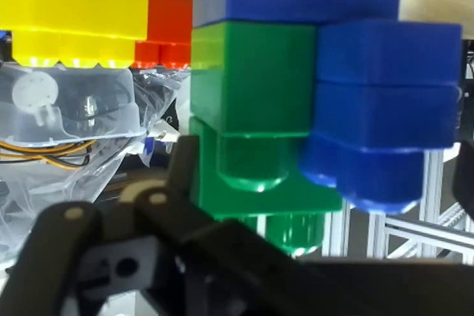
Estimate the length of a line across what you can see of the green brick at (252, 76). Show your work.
Real size ≈ 3.7 cm
Opposite edges: (251, 137), (254, 23)
Apparent size = sqrt((254 - 251)^2 + (137 - 23)^2) = 114 px
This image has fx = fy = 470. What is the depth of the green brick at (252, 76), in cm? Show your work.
Depth = focal length * real size / apparent size = 470 * 3.7 / 114 = 15.3 cm
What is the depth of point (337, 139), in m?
0.148
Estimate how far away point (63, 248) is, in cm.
9.5
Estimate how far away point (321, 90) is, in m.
0.156
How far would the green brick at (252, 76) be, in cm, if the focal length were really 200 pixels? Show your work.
Depth = focal length * real size / apparent size = 200 * 3.7 / 114 = 6.5 cm
